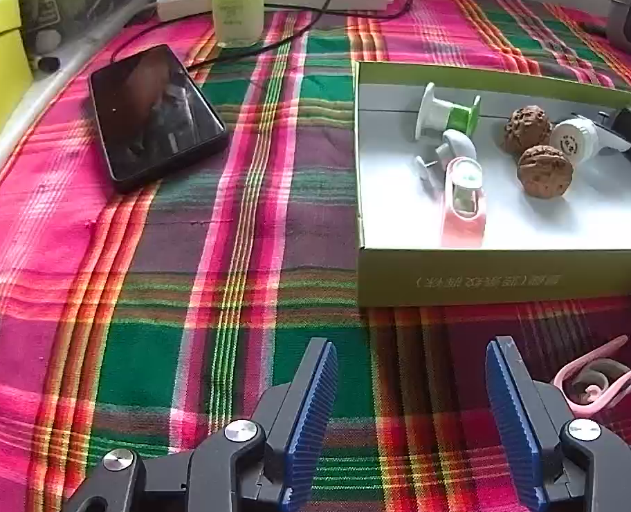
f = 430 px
1. how far away is the point at (454, 87) from the camera in this shot
Round it. Write numbers in words.
nine inches
2. Give the depth of the point at (479, 52) relative to the camera. Round it. Write numbers in words.
twelve inches
3. How far apart are the point at (407, 88) and the point at (627, 227) in real space, point to point? Round it. Write numbers in words.
six inches
